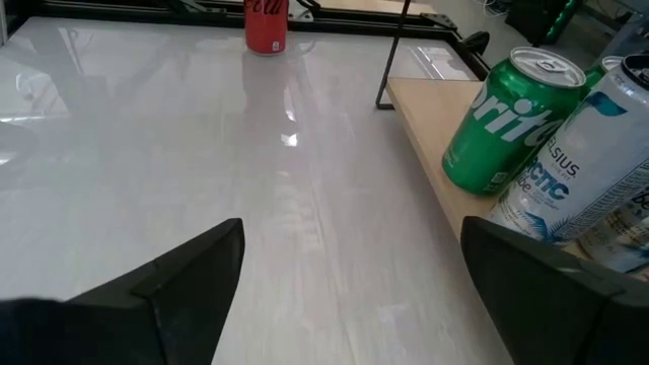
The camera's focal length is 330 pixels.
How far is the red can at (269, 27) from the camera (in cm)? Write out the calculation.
Physical size ≈ 6.2 cm
Opposite edges: (245, 27), (286, 27)
Size in pixels = 286 - 245 = 41 px
Depth = focal length * physical size / size in pixels = 330 * 6.2 / 41 = 49.9 cm
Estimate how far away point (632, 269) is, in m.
0.255
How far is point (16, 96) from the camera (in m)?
0.391
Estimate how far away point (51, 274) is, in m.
0.259
